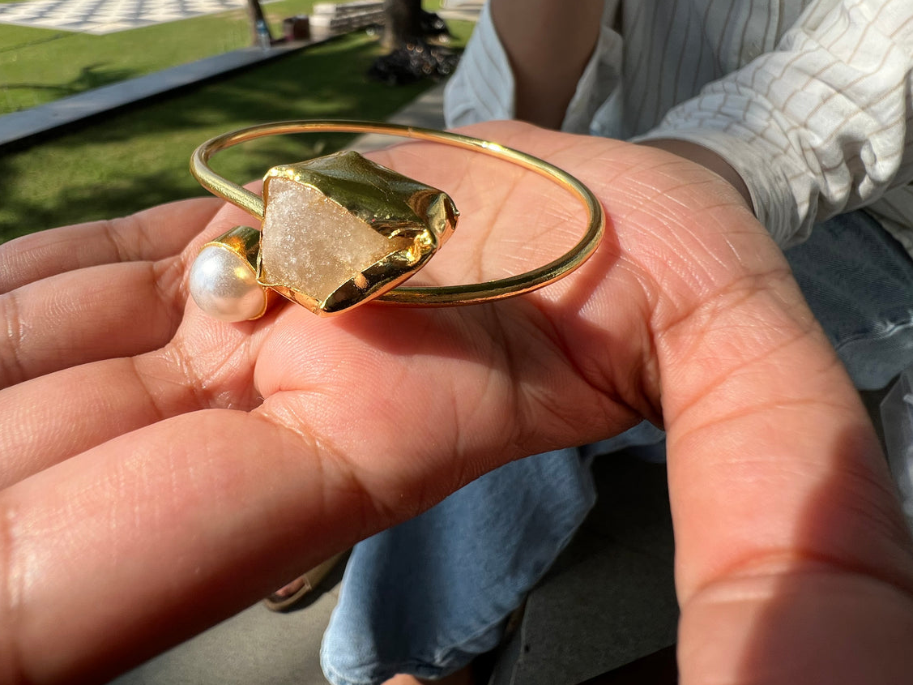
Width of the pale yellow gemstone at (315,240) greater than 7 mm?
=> yes
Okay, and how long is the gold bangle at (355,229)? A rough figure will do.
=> 59 mm
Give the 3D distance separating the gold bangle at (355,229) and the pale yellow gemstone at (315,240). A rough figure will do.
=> 7 mm
